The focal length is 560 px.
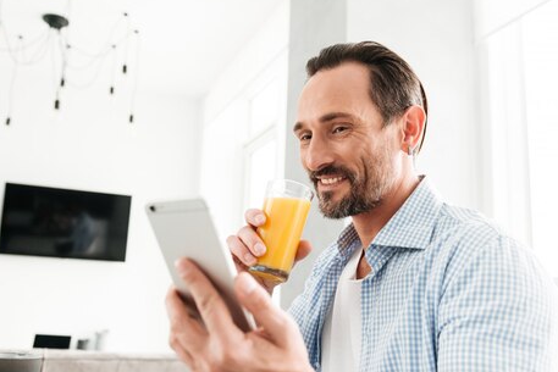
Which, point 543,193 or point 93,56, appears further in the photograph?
point 93,56

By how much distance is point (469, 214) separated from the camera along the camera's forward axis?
1098 millimetres

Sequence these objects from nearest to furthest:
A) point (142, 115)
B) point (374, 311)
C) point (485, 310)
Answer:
point (485, 310)
point (374, 311)
point (142, 115)

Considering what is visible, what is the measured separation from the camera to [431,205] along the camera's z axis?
1.15 m

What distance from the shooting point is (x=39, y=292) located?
4976 mm

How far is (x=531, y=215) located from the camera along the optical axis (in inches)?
104

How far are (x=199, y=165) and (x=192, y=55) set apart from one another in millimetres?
1315

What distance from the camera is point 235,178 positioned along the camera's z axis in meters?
5.28

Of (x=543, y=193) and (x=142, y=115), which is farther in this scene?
(x=142, y=115)

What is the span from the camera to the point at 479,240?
0.93 m

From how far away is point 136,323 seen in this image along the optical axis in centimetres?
525

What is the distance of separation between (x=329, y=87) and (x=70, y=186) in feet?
14.8

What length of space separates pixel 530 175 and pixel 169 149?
152 inches

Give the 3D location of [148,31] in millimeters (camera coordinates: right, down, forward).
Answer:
(-1014, -1202, 4329)

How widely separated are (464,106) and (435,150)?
323 mm

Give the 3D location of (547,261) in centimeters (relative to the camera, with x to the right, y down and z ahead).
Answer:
(118, 34, 252)

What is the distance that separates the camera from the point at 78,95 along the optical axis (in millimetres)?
5412

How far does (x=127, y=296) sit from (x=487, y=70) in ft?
12.4

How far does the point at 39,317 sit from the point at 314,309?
14.3ft

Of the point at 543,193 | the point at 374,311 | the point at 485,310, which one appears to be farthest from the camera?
the point at 543,193

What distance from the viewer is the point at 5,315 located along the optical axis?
4.83 metres

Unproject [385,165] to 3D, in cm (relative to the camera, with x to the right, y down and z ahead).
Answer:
(24, -5, 126)

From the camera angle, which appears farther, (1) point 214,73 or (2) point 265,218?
(1) point 214,73
